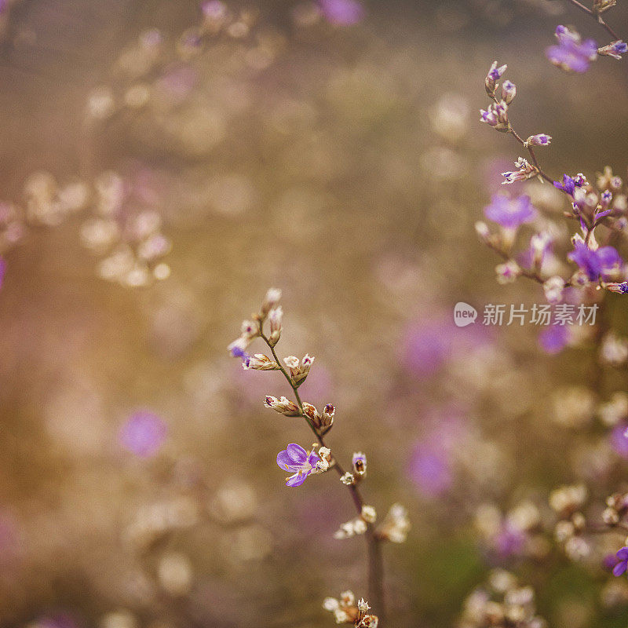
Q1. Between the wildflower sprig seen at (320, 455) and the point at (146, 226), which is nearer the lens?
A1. Closer: the wildflower sprig seen at (320, 455)

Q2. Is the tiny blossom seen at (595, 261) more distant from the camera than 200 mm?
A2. nope

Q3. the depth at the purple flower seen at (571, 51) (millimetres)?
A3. About 97 mm.

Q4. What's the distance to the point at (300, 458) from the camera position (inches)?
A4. 3.5 in.

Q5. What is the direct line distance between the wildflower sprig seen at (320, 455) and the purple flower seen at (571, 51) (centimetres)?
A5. Around 8.3 cm.

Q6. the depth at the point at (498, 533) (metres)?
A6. The depth is 0.134 m.

